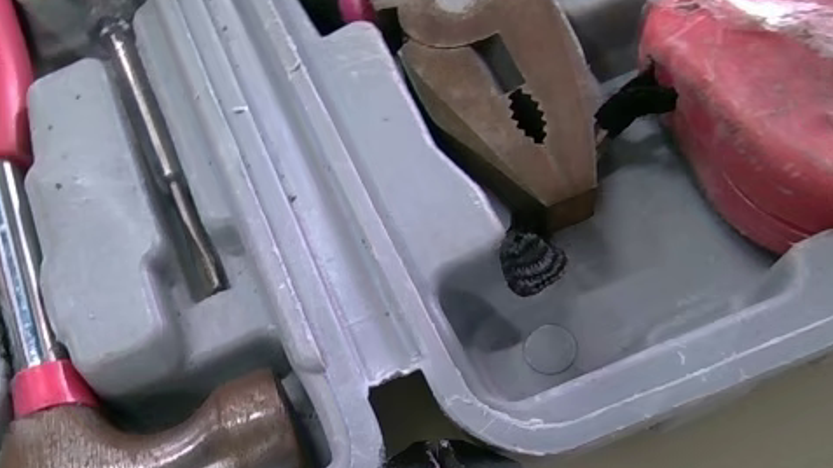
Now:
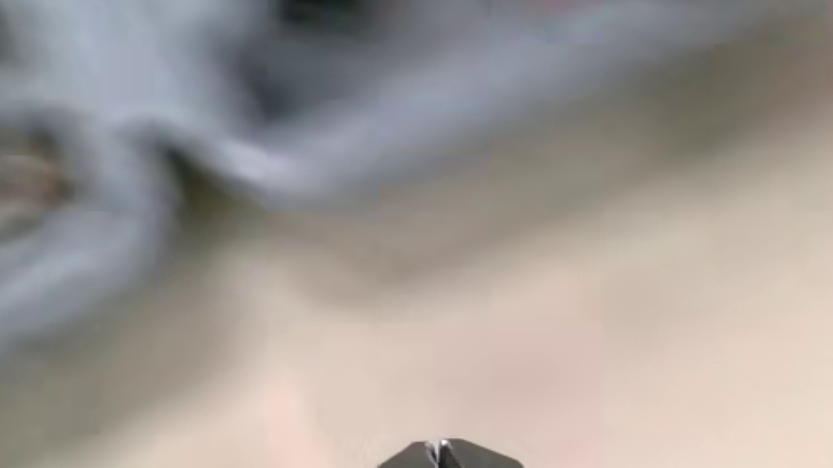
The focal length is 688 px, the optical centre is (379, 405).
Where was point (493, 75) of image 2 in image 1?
[745, 365]
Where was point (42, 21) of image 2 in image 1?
[256, 268]
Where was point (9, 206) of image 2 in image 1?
[217, 465]
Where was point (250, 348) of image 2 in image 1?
out of view
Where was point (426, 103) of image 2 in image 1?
[673, 391]
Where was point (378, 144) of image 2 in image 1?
[615, 427]
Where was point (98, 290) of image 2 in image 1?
out of view
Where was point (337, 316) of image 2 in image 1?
out of view
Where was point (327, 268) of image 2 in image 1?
out of view
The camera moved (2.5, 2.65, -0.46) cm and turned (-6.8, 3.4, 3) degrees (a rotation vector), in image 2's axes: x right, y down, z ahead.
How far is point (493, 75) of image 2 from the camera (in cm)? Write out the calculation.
In image 1: (745, 365)
Lens distortion: small
With the camera's turn undone = (745, 365) rotated by (6.8, -3.4, -3) degrees = (695, 267)
Shift in x = 695 - 493 = 202 px
Pixels from centre = 695 - 379 = 316 px
Depth = (focal length * move right - pixels from centre * move ahead) / shift = (688 * 2.5 - 316 * (-0.46)) / 202 = (1720 - (-145.36)) / 202 = 1865.36 / 202 = 9.2 cm
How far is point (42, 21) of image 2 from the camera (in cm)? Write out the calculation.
In image 1: (256, 268)
Lens distortion: small
With the camera's turn undone = (256, 268) rotated by (6.8, -3.4, -3) degrees = (199, 186)
Shift in y = 186 - 21 = 165 px
Pixels from centre = 186 - 405 = -219 px
Depth = (focal length * move down - pixels from centre * move ahead) / shift = (688 * 2.65 - (-219) * (-0.46)) / 165 = (1823.2 - 100.74) / 165 = 1722.46 / 165 = 10.4 cm
